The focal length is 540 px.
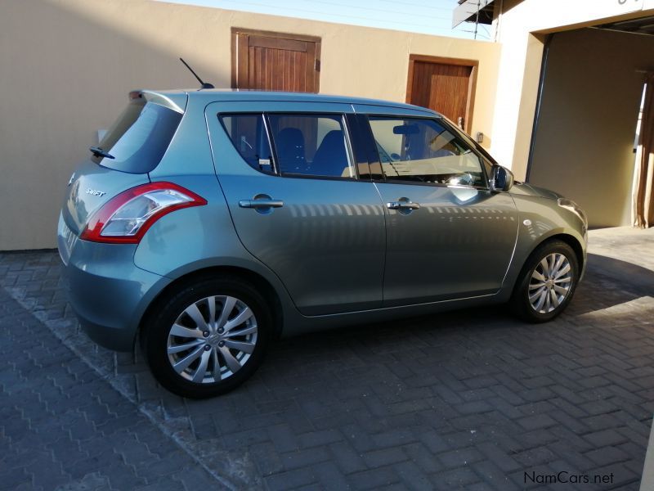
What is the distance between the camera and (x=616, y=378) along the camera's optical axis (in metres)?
3.84

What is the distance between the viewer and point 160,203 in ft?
9.83

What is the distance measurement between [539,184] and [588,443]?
617 cm

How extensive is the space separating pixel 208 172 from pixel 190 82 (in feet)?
12.3

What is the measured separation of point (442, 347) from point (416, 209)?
1140mm

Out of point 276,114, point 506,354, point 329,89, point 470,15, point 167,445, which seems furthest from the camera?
point 470,15

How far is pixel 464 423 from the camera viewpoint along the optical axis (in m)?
3.19

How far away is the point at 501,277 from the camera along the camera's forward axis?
4332 mm

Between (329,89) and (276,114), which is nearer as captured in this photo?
(276,114)

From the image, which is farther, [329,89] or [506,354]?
[329,89]

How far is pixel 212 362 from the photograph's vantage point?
327 cm

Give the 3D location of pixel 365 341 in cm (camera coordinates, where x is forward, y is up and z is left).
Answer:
(422, -75, -30)

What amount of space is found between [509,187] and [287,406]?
2344 millimetres

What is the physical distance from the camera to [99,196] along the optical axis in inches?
123

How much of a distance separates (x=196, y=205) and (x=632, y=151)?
875cm

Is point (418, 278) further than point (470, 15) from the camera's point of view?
No

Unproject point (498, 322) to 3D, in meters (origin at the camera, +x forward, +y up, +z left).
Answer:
(4.69, -0.67, -1.49)

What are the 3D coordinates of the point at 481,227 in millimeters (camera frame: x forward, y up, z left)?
(4078, 139, -1168)

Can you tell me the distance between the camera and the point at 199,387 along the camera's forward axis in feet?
10.7

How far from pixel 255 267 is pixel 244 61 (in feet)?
13.5

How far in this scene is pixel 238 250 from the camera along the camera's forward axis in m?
3.18

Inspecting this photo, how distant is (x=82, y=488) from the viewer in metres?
2.56

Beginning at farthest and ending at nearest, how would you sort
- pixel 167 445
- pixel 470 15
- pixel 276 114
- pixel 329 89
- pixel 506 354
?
pixel 470 15 > pixel 329 89 > pixel 506 354 > pixel 276 114 > pixel 167 445
